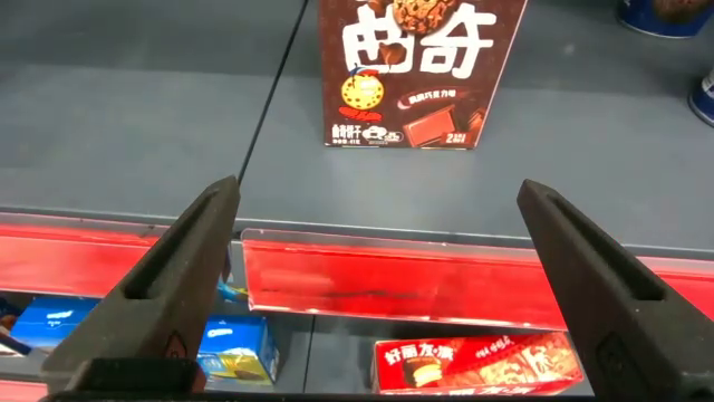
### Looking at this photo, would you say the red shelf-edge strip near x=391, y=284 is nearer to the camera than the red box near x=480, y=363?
yes

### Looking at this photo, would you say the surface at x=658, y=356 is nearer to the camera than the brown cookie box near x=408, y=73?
yes

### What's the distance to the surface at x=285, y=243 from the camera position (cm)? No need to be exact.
19

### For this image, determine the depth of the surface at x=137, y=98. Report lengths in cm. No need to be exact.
25

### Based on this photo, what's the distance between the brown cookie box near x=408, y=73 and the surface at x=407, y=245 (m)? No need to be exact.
0.09

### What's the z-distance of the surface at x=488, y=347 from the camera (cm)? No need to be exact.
47

